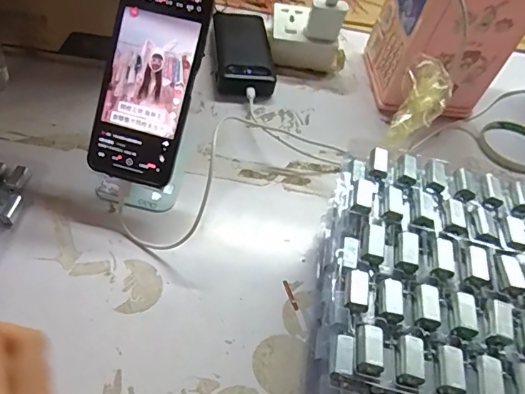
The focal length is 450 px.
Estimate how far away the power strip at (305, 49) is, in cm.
62.6
